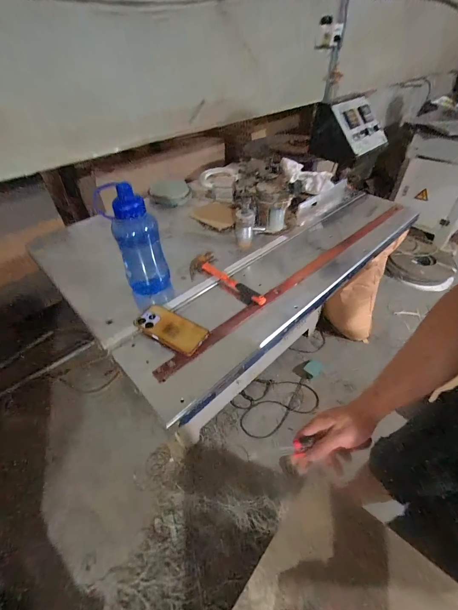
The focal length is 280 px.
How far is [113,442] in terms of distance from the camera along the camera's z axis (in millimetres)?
1224

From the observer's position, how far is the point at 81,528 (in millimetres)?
1040

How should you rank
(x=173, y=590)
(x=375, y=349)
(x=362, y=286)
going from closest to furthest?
(x=173, y=590) → (x=362, y=286) → (x=375, y=349)

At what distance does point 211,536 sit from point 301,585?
819mm

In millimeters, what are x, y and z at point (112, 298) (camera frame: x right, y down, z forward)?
(-336, -18, 794)

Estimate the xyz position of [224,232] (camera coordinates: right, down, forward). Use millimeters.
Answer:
(-14, -254, 965)

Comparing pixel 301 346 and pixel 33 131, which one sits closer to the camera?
pixel 33 131

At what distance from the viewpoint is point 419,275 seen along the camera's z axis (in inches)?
78.72

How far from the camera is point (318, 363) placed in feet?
5.078

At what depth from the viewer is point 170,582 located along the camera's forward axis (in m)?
0.922

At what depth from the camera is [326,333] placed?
1626 mm

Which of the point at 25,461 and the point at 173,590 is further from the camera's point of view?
the point at 25,461

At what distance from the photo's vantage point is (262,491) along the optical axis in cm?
112.0

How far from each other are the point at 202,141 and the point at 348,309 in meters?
1.548

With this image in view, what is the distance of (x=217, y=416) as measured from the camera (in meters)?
1.356

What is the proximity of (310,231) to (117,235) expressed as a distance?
62.7 cm

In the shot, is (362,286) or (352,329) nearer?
(362,286)

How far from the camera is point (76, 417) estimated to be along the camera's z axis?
1190 millimetres

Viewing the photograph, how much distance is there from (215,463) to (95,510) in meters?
0.497

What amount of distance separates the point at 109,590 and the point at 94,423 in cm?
55.7

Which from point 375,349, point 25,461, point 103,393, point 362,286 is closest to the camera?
point 25,461

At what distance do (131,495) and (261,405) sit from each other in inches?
27.08

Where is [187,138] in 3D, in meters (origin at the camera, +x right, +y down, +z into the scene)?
(-0.273, -1.106, 1.838)
